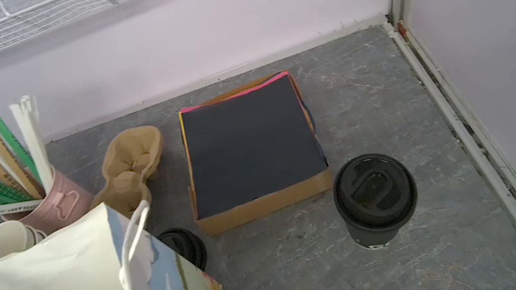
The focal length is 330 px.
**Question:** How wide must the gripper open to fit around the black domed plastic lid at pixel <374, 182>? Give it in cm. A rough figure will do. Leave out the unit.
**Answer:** 8

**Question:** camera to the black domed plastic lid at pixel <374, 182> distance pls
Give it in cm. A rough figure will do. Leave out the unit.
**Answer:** 36

